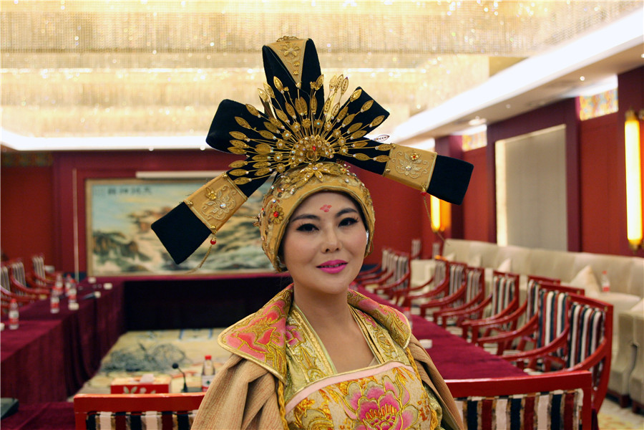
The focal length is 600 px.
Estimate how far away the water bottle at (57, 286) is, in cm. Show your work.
Endpoints: (59, 272), (59, 297)
Actual size ≈ 27.8 cm
Apparent size = 297 − 272 = 25 px
Distance = focal length × actual size / apparent size = 600 × 27.8 / 25 = 667.2 cm
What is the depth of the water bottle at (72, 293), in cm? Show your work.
Endpoints: (71, 280), (75, 310)
Actual size ≈ 29.7 cm
Apparent size = √((75 − 71)² + (310 − 280)²) = 30 px
Distance = focal length × actual size / apparent size = 600 × 29.7 / 30 = 594.0 cm
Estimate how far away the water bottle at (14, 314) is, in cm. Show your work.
Endpoints: (13, 298), (13, 329)
Actual size ≈ 24.0 cm
Apparent size = 329 − 298 = 31 px
Distance = focal length × actual size / apparent size = 600 × 24.0 / 31 = 464.5 cm
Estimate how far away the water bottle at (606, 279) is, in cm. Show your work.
Endpoints: (603, 270), (606, 292)
Actual size ≈ 21.5 cm
Apparent size = √((606 − 603)² + (292 − 270)²) = 22 px
Distance = focal length × actual size / apparent size = 600 × 21.5 / 22 = 586.4 cm
